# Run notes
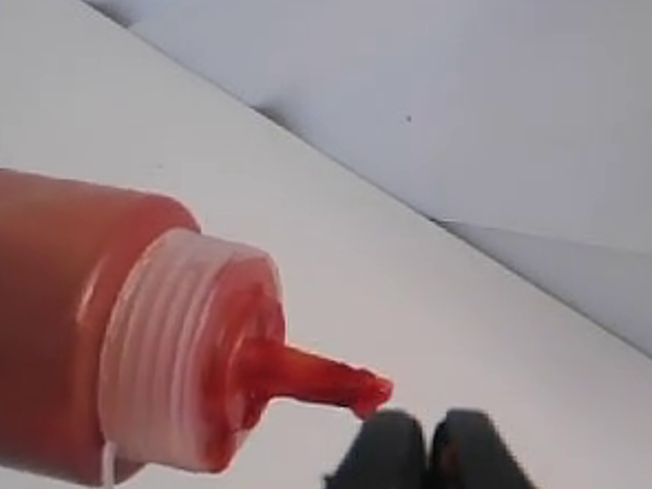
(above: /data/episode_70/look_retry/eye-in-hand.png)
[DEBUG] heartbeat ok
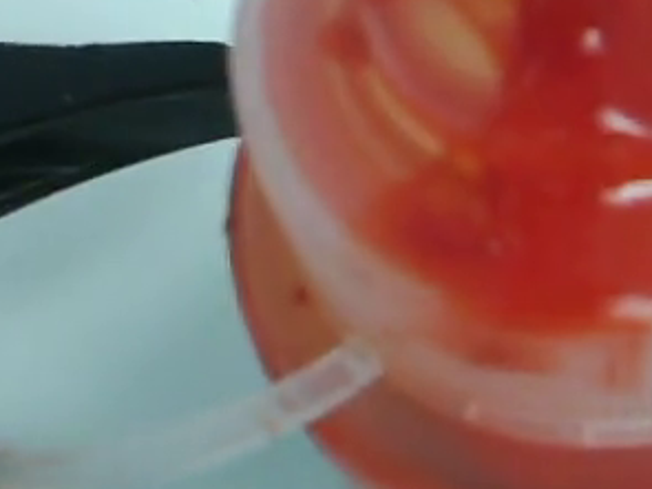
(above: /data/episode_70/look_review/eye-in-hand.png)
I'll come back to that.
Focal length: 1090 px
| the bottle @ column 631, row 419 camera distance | 8.1 cm |
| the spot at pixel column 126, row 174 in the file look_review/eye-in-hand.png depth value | 29.6 cm |
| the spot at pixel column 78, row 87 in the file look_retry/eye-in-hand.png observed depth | 85.1 cm |
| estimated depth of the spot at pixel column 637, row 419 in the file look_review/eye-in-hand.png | 8.1 cm |
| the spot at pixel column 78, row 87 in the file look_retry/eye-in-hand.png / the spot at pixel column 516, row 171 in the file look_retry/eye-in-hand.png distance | 34.9 cm |
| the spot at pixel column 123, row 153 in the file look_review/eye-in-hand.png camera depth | 18.5 cm |
